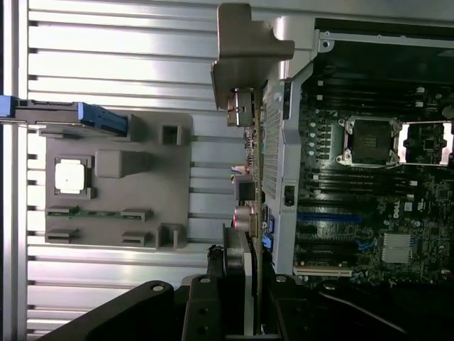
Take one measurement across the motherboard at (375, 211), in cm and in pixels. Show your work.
Physical span ≈ 30.6 cm
Edge pixels: (373, 284), (379, 81)
Apparent span = √((379 - 373)² + (284 - 81)²) = 203 px
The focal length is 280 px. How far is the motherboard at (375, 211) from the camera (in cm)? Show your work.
Depth = focal length · physical span / apparent span = 280 · 30.6 / 203 = 42.2 cm
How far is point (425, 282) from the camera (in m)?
0.429
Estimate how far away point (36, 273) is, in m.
0.437
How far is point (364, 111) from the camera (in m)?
0.410
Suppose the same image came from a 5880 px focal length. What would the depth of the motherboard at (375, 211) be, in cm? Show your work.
Depth = focal length · physical span / apparent span = 5880 · 30.6 / 203 = 886.3 cm
